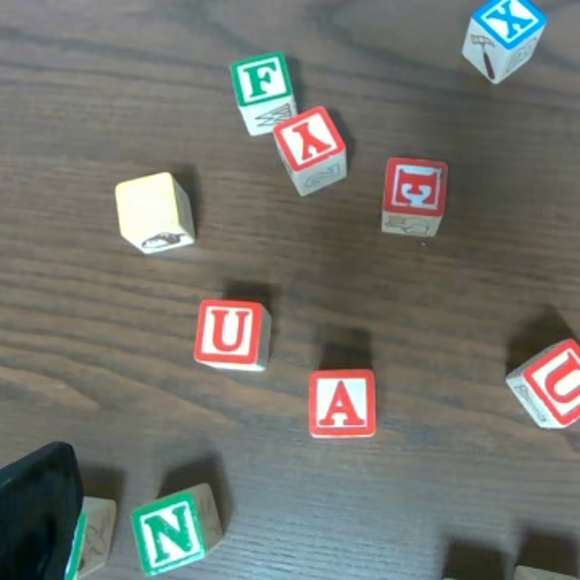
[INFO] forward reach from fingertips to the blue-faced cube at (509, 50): 0.24 m.
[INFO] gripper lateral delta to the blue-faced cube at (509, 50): Right: 0.10 m.
